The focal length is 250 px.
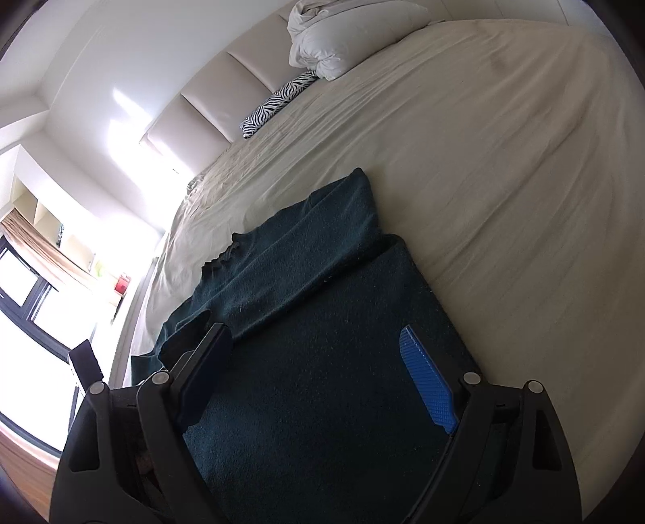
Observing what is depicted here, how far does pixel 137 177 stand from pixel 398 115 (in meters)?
2.171

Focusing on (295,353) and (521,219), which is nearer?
(521,219)

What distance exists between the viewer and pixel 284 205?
0.380 m

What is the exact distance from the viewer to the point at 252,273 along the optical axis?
31.1cm

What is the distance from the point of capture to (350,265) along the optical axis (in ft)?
0.716

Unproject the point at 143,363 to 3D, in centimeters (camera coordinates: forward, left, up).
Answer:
(39.0, 36.7, -22.4)

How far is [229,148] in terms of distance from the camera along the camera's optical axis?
151.0cm

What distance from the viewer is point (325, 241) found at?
261 millimetres

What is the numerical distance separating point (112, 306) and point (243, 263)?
2.425m

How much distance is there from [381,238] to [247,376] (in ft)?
0.585

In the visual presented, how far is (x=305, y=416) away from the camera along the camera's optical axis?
15.3 cm

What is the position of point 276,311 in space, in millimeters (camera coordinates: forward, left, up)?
(239, 42, -54)

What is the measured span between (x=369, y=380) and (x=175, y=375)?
0.122m

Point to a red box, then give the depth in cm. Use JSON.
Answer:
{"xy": [121, 284], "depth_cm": 183.3}

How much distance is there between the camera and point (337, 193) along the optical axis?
29.6 cm

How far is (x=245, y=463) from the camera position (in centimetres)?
15.0

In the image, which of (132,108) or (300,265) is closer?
(300,265)

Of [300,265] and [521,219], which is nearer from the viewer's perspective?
[521,219]
